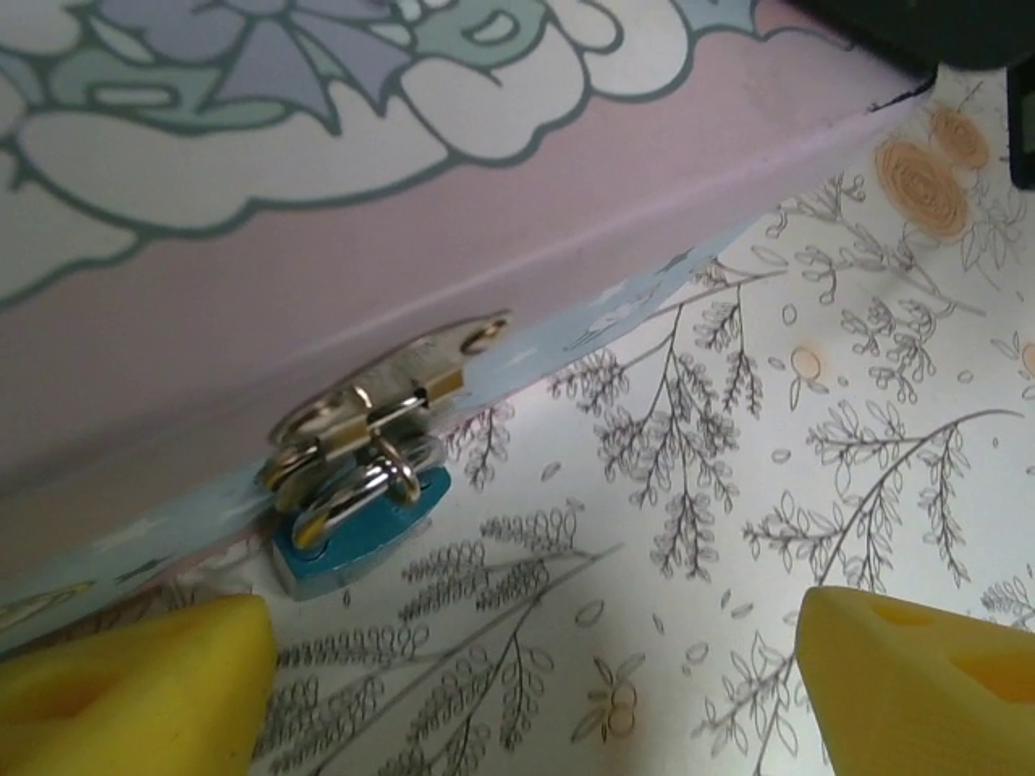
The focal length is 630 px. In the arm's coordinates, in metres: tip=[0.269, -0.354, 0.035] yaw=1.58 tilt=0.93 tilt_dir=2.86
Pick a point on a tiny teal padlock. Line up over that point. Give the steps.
Tiny teal padlock: at (364, 534)
Spot straight below the gripper: (497, 627)
Gap right in the image ≈ -0.026 m
Gap up in the image ≈ 0.012 m
Image right, in the arm's axes = (cos(yaw), sin(yaw)) = (cos(1.58), sin(1.58)) = (-0.009, 1.000)
Image up, in the arm's axes = (-sin(yaw), cos(yaw)) = (-1.000, -0.009)
Move = gap right × image right + gap up × image up = -0.026 × (-0.009, 1.000) + 0.012 × (-1.000, -0.009) = (-0.012, -0.026) m
Target = tip + move = (0.269, -0.354) + (-0.012, -0.026) = (0.257, -0.380) m
Length of the move = √((-0.012)² + (-0.026)²) = 0.029 m
Lined up to begin with (within 0.02 m)? 0.029 ≥ 0.02, so no
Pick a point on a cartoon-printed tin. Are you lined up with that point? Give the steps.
Cartoon-printed tin: at (322, 243)
Spot straight below the gripper: (497, 627)
Gap right in the image ≈ -0.037 m
Gap up in the image ≈ 0.021 m
Image right, in the arm's axes = (cos(yaw), sin(yaw)) = (cos(1.58), sin(1.58)) = (-0.009, 1.000)
Image up, in the arm's axes = (-sin(yaw), cos(yaw)) = (-1.000, -0.009)
Move = gap right × image right + gap up × image up = -0.037 × (-0.009, 1.000) + 0.021 × (-1.000, -0.009) = (-0.021, -0.037) m
Target = tip + move = (0.269, -0.354) + (-0.021, -0.037) = (0.248, -0.391) m
Length of the move = √((-0.021)² + (-0.037)²) = 0.043 m
Lined up (within 0.02 m)? 0.043 ≥ 0.02, so no
